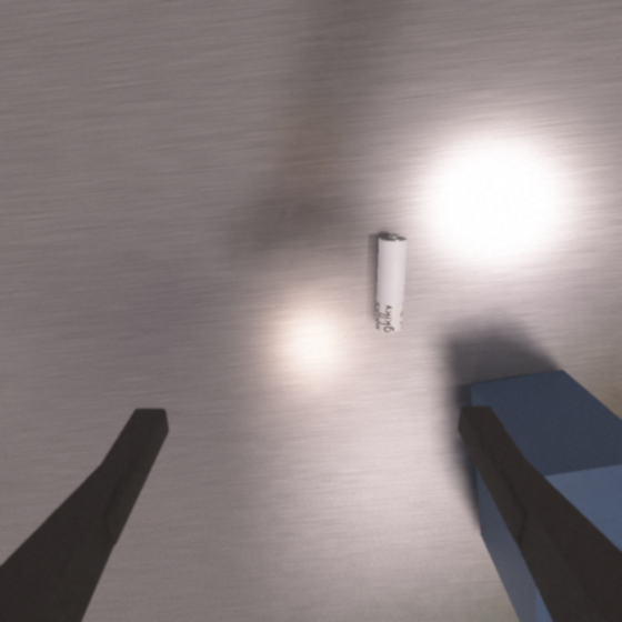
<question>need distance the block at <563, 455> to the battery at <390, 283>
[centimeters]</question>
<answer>11.2 cm</answer>
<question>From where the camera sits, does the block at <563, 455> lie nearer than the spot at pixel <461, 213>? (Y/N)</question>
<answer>Y</answer>
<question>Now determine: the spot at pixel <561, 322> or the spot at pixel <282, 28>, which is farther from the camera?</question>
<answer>the spot at pixel <561, 322></answer>
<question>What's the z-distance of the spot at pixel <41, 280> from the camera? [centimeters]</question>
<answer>23.5 cm</answer>
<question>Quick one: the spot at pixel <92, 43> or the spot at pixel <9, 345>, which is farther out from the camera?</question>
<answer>the spot at pixel <9, 345></answer>
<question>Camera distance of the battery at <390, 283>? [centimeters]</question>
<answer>22.3 cm</answer>
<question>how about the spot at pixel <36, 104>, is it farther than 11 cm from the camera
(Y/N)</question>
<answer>Y</answer>
